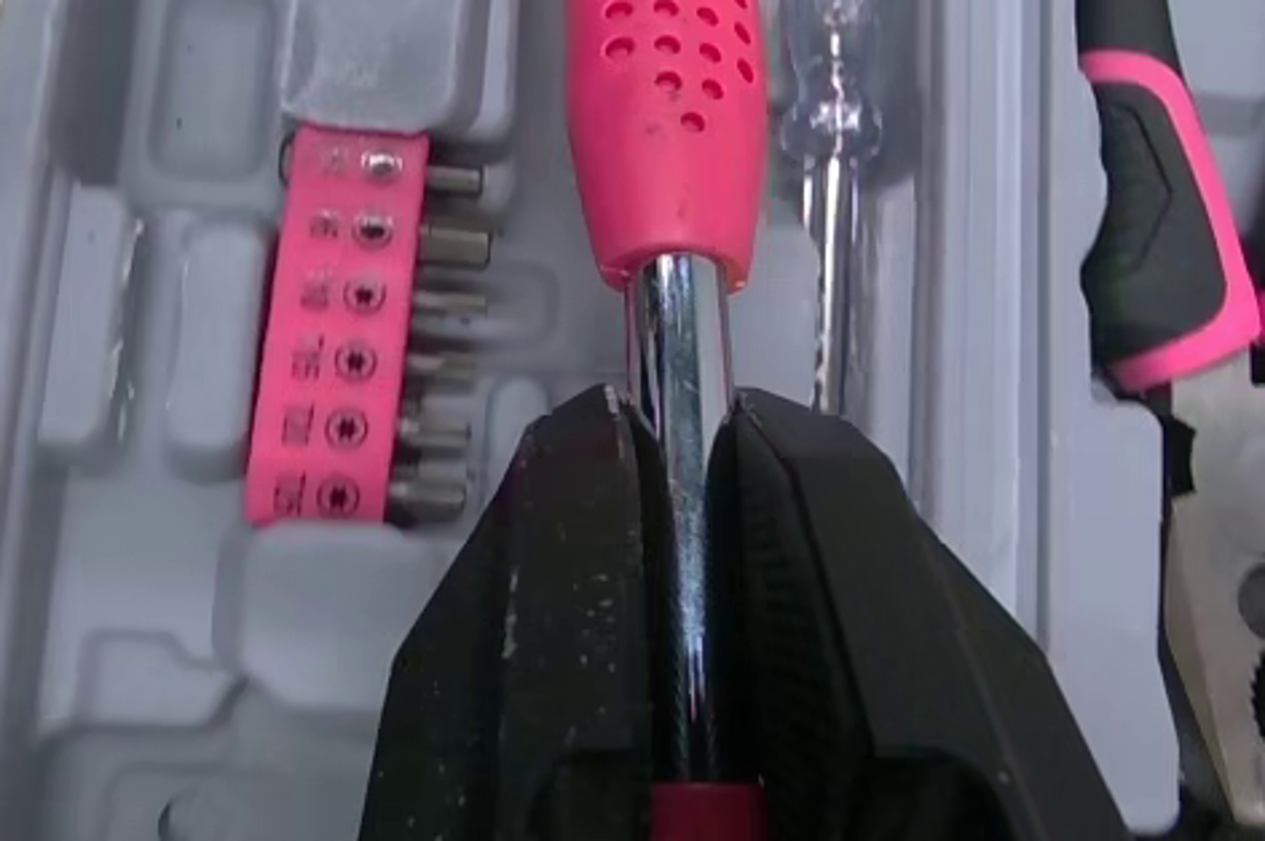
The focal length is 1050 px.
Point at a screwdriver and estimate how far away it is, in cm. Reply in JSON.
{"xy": [829, 129], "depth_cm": 13.7}
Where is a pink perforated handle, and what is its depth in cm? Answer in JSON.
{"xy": [668, 68], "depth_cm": 10.7}
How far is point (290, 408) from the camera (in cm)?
12.1
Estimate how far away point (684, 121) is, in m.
0.107
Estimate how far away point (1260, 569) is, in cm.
13.2
